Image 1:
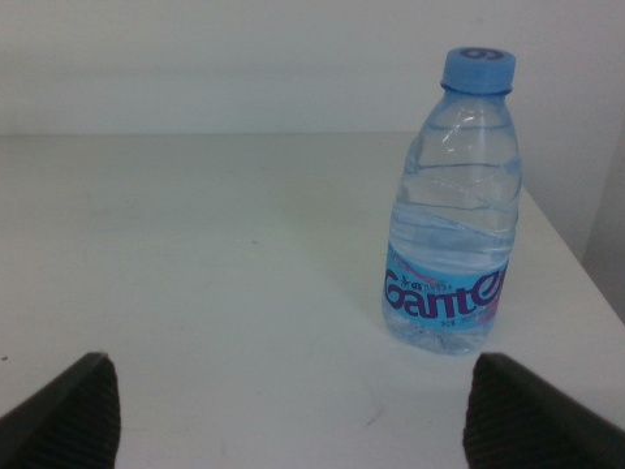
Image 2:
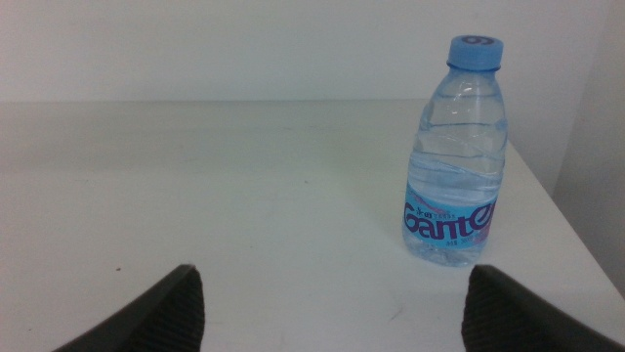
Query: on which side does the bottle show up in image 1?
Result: right
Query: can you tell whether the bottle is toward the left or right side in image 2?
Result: right
